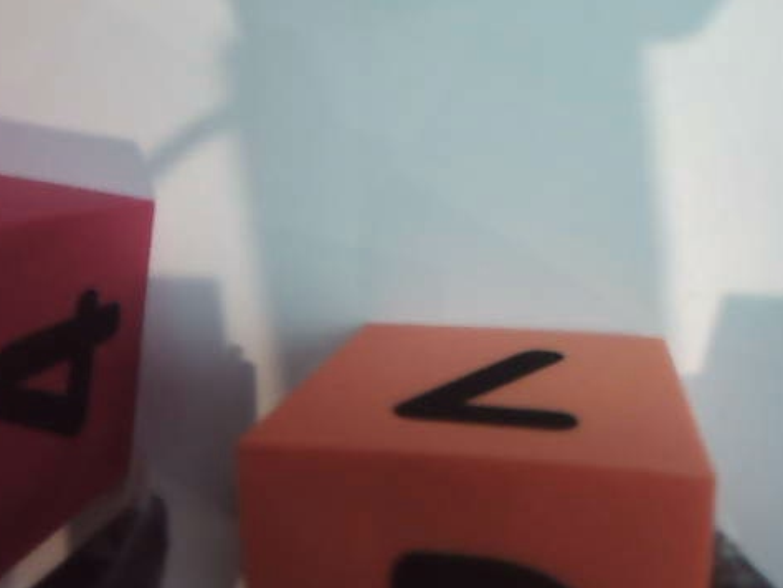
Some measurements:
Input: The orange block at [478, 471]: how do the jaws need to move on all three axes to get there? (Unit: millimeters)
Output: 8 millimeters to the right, then 23 millimeters up, then 13 millimeters back
